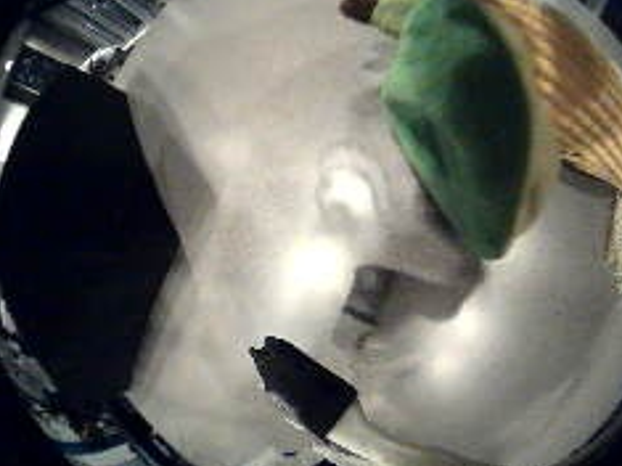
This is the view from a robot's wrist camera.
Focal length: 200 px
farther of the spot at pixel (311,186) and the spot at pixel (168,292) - The spot at pixel (168,292)
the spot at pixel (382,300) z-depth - 87 mm
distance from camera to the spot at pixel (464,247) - 74 mm
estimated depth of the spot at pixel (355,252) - 92 mm
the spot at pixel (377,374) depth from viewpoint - 88 mm
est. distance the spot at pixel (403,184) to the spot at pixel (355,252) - 39 mm
